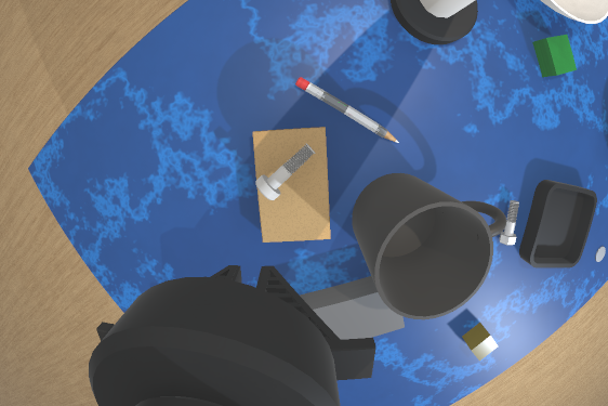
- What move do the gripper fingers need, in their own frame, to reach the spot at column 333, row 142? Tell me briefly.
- 5.8 centimetres right, 5.9 centimetres up and 14.7 centimetres forward from the fingertips.
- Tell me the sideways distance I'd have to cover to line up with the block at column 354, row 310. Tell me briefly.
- 7.8 centimetres right to line up with the block at column 354, row 310.
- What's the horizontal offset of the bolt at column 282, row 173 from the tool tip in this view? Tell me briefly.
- Close to 1.2 centimetres right.
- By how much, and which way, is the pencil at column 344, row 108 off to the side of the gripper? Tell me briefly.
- 6.6 centimetres right to line up with the pencil at column 344, row 108.
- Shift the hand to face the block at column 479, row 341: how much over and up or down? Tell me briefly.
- Just 24.3 centimetres right and 17.4 centimetres down.
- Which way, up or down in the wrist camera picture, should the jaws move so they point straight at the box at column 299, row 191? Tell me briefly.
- Shift up.
